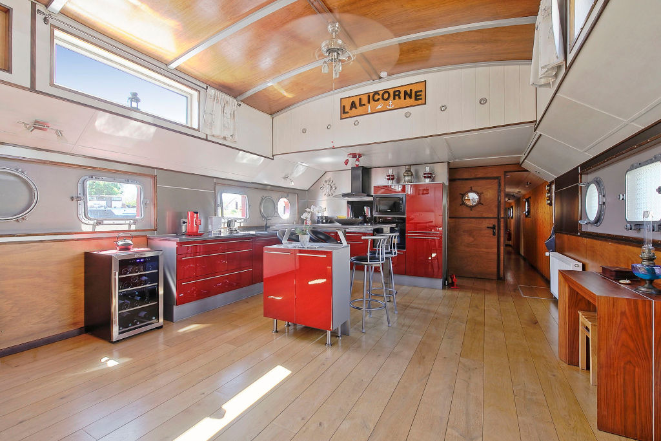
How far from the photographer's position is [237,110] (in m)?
4.88

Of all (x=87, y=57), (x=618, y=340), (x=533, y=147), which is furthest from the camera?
(x=533, y=147)

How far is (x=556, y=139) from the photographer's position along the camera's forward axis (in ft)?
12.2

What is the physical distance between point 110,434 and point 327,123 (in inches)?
186

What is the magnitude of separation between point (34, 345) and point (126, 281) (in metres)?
0.99

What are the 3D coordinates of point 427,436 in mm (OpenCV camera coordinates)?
(589, 1308, 1745)

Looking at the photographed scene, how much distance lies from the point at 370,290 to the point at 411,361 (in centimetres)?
143

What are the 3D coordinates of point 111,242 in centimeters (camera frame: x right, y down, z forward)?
(-282, 28, 372)

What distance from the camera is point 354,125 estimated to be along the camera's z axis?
4.90 metres

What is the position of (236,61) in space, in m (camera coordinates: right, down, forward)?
(-1.23, -2.09, 3.78)

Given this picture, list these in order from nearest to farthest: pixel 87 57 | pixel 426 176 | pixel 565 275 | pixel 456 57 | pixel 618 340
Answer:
pixel 618 340 → pixel 565 275 → pixel 87 57 → pixel 456 57 → pixel 426 176

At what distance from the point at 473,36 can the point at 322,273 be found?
10.5ft

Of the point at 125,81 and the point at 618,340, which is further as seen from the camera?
the point at 125,81

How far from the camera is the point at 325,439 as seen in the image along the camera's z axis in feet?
5.63

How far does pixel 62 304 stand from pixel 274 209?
3955mm

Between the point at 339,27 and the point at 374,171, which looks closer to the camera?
the point at 339,27

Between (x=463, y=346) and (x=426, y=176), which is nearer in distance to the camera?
(x=463, y=346)

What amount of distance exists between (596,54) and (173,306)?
482cm

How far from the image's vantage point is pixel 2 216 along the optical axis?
2850mm

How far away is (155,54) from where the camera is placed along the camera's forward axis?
355 centimetres

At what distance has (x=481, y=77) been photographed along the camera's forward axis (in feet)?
13.0

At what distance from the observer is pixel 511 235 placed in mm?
14078

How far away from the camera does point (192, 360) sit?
8.92ft
